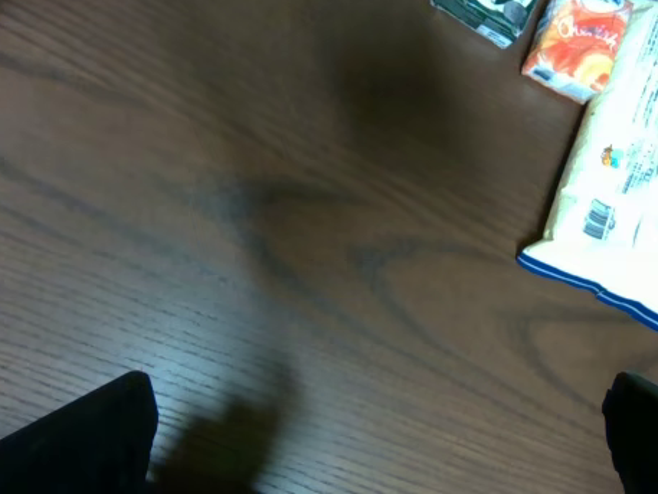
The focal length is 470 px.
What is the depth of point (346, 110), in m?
0.29
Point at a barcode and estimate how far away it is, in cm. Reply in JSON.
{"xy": [598, 219], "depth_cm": 29.5}
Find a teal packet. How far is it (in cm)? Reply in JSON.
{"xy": [490, 2], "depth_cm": 29.0}
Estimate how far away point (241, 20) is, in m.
0.28
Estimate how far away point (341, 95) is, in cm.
29.0
